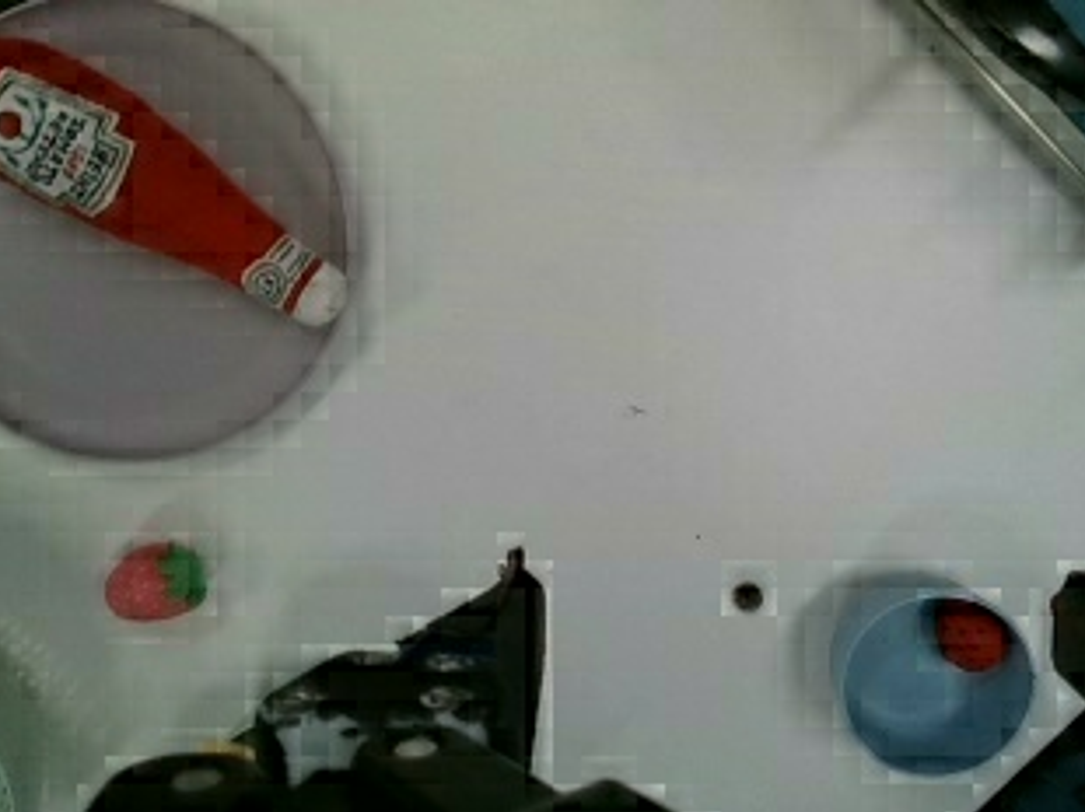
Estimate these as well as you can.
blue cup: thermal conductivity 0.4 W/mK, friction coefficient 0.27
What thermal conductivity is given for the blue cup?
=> The blue cup's thermal conductivity is given as 0.4 W/mK.
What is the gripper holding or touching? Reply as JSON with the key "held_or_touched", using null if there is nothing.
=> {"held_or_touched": null}
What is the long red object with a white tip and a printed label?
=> It is a ketchup bottle, or a toy version of one.
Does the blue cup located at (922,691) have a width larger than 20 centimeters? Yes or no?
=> no
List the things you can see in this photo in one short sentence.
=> There is a ketchup bottle on a round grey plate, a strawberry with a green top, a blue cup with a red object inside, a metal-edged object in the top right corner, part of a pale green object at the lower left, and black gripper jaws on a white surface.
